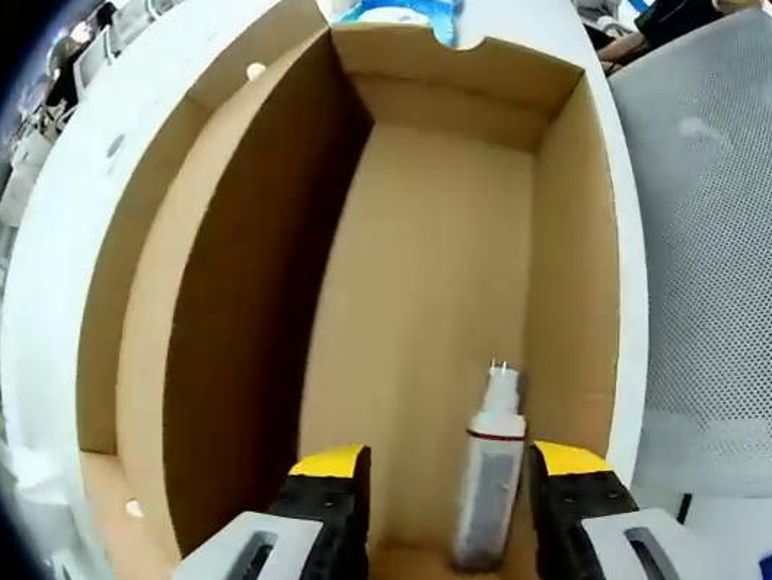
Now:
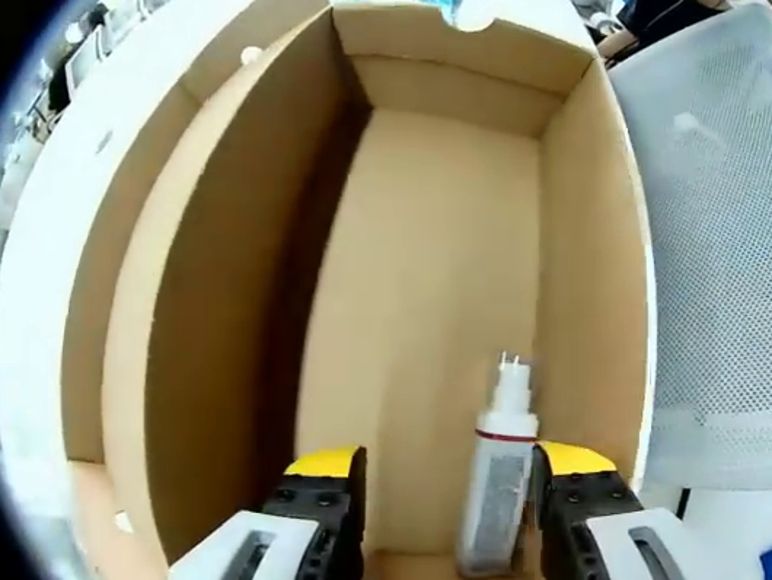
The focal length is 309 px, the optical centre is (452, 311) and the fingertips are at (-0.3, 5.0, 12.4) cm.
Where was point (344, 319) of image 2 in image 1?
[346, 324]
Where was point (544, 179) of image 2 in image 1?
[537, 192]
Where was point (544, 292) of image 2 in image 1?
[532, 301]
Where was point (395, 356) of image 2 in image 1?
[393, 359]
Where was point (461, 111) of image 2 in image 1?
[456, 125]
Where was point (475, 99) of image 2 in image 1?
[470, 114]
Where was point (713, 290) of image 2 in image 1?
[708, 295]
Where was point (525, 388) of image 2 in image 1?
[513, 391]
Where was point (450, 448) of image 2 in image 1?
[444, 446]
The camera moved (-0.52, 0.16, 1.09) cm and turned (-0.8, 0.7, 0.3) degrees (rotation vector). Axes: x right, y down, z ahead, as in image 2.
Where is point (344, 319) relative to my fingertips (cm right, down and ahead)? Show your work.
Same point in image 1: (346, 324)
Lens distortion: small
Corrected for the turn = (346, 324) rotated by (0.8, -0.7, -0.3) degrees = (342, 320)
Disparity in x = 342 - 344 = -2 px, too small to triangulate
Depth by eye ~ 15.4 cm
Right of the camera ~ -5.6 cm
Down from the camera ~ 0.4 cm
From the fingertips = (right, down, depth) - fingertips = (-5.6, 0.4, 15.4) - (-0.3, 5.0, 12.4) = (-5.3, -4.6, 3.0) cm
Between the fingers? no
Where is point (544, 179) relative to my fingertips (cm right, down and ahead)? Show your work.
Same point in image 1: (537, 192)
Lens distortion: too large to triangulate
Depth by eye ~ 18.5 cm
Right of the camera ~ 6.1 cm
Down from the camera ~ -8.7 cm
From the fingertips = (right, down, depth) - fingertips = (6.1, -8.7, 18.5) - (-0.3, 5.0, 12.4) = (6.4, -13.7, 6.1) cm
Between the fingers? no
